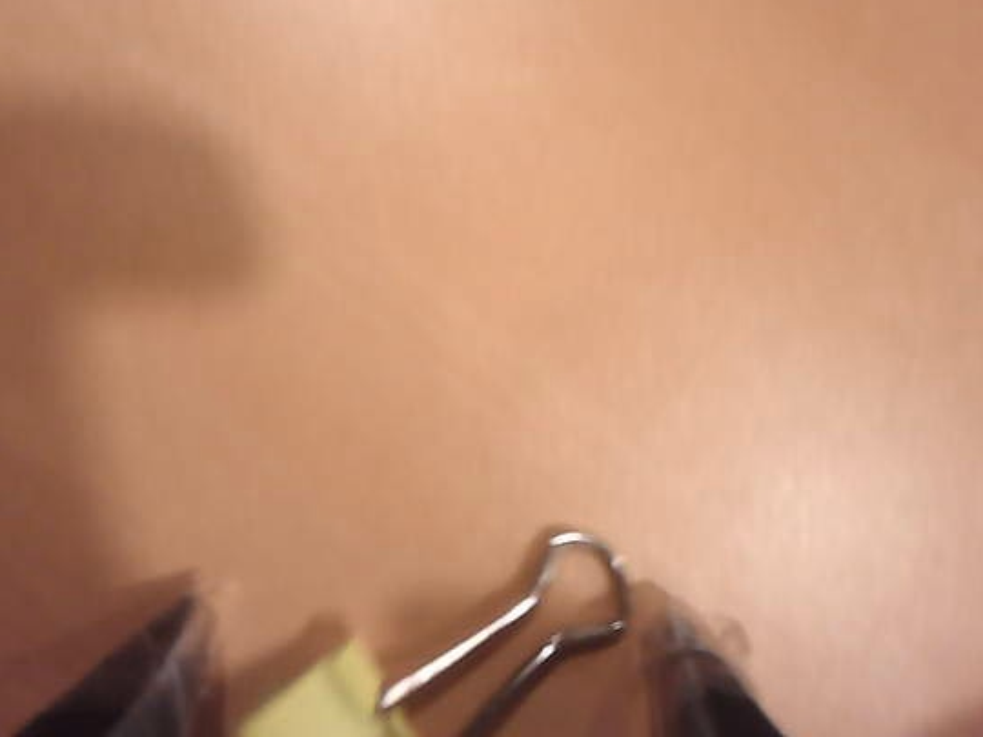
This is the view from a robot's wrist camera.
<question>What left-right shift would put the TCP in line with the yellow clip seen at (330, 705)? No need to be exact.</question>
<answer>left 1 centimeter</answer>
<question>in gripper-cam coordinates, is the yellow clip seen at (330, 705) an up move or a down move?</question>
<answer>down</answer>
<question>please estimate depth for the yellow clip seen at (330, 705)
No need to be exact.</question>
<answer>approximately 10 centimeters</answer>
